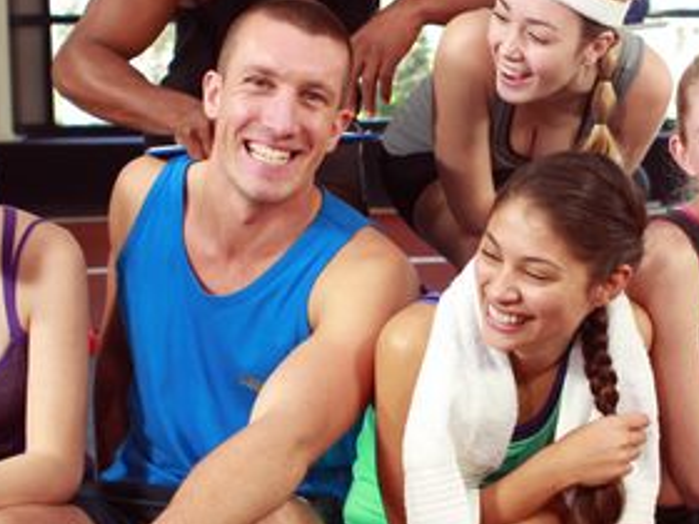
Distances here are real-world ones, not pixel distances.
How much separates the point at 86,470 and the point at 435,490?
0.66 meters

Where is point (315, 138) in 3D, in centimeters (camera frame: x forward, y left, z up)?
(206, 5, 17)

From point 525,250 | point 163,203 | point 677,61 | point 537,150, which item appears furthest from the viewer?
point 677,61

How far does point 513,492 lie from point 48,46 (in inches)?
275

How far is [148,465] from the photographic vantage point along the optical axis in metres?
2.20

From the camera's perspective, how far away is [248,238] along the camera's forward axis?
2145 mm

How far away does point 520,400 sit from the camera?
1.99 metres

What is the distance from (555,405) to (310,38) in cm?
60

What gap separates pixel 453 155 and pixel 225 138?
0.59 m

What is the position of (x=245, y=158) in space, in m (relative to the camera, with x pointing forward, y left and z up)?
(2.06, 0.14, 0.14)

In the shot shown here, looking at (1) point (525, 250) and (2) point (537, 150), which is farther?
(2) point (537, 150)

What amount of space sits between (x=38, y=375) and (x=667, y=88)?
4.09 ft

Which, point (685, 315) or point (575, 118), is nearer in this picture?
point (685, 315)

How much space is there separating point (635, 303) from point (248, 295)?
0.54 meters

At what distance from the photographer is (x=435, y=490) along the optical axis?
189cm

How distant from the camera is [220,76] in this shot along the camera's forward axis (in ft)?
7.01

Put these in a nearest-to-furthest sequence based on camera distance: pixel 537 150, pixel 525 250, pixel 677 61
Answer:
pixel 525 250 < pixel 537 150 < pixel 677 61

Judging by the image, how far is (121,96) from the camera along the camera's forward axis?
102 inches

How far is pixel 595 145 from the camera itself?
2419 millimetres

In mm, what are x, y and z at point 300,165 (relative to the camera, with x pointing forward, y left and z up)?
(2054, 66, 132)

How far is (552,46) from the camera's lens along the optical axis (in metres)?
2.33

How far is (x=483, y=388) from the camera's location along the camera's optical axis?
190 cm

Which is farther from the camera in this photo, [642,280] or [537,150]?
[537,150]
